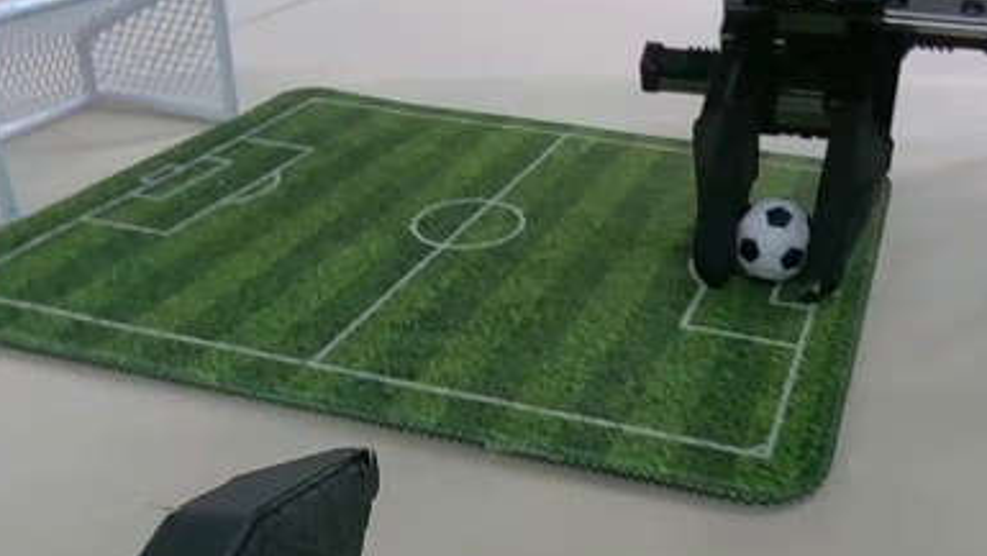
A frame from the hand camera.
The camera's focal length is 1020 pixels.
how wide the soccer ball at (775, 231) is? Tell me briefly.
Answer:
roughly 0.7 inches
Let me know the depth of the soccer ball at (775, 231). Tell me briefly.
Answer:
Roughly 10.3 inches.
